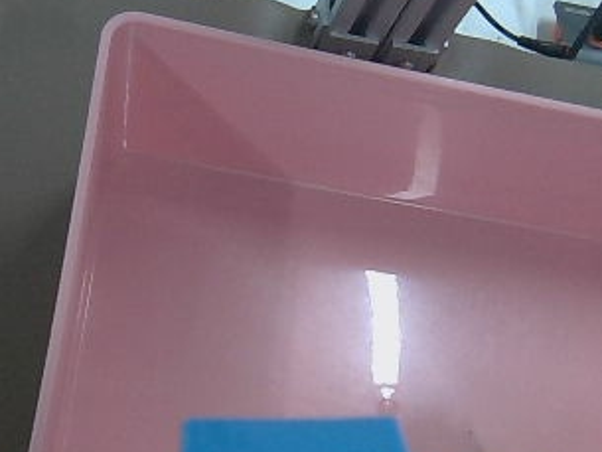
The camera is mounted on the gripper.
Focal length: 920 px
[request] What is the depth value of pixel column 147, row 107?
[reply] About 42.2 cm.
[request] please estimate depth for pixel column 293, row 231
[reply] About 46.5 cm.
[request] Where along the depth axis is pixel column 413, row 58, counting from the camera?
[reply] About 50.2 cm.
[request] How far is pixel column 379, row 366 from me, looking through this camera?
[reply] About 45.0 cm.
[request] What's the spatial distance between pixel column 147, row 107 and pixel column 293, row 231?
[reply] About 9.8 cm.
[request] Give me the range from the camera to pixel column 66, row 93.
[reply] About 46.3 cm.
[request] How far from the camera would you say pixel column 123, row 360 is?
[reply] About 41.8 cm.
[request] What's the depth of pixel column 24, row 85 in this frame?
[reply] About 45.9 cm.
